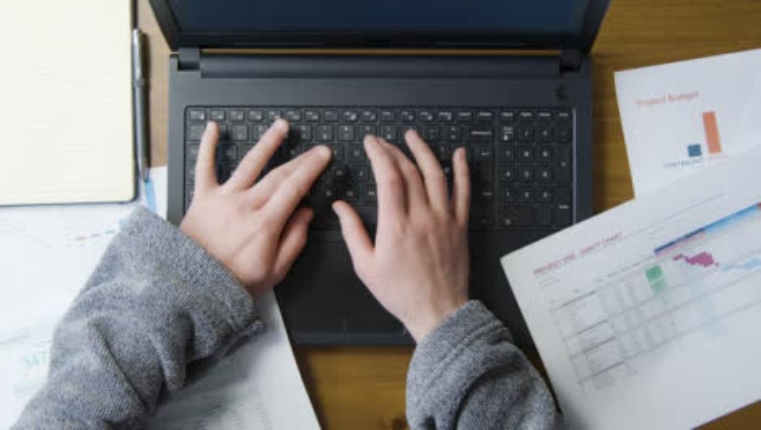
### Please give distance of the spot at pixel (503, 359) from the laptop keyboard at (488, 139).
About 19.7 cm

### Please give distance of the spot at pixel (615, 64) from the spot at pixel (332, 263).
About 32.2 cm

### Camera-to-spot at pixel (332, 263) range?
About 85.5 cm

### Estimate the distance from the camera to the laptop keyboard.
About 86.2 cm

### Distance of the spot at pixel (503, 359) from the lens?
About 79.6 cm

